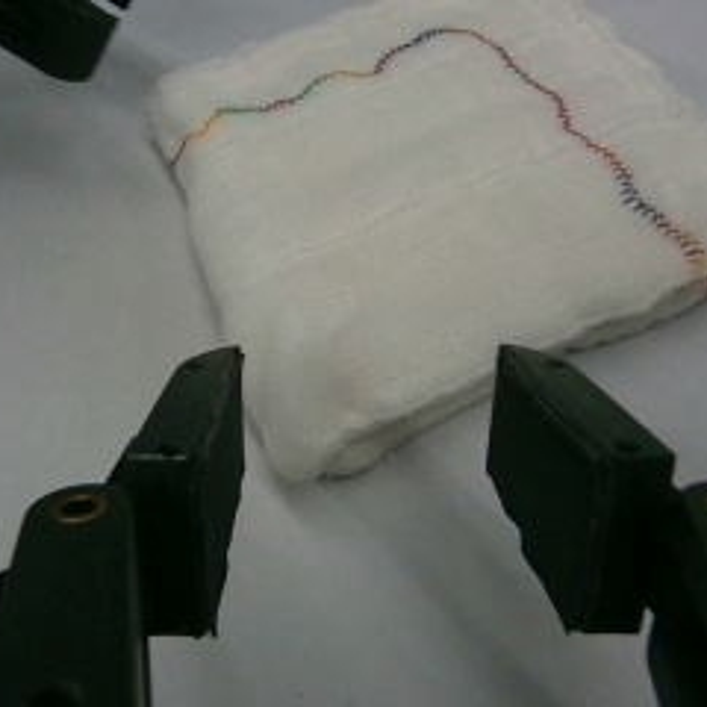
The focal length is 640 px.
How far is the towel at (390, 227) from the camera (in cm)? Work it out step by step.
Real size ≈ 13.6 cm
Edge pixels: (210, 291), (704, 117)
Size in the image = sqrt((704 - 210)^2 + (291 - 117)^2) = 524 px
Distance from the camera = focal length * real size / size in the image = 640 * 13.6 / 524 = 16.6 cm
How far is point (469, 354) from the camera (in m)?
0.14
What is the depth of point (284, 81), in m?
0.20
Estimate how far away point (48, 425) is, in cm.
15.7
